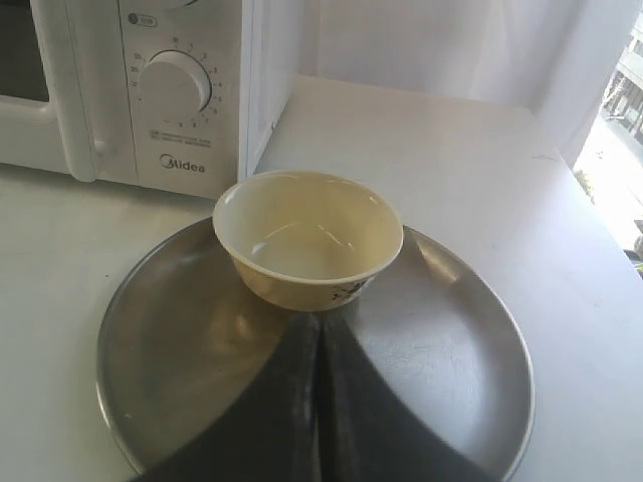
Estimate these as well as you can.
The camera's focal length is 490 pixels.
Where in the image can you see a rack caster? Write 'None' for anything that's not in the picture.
None
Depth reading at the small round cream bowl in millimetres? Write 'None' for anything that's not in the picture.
405 mm
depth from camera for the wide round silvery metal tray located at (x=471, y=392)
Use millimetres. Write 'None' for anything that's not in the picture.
306 mm
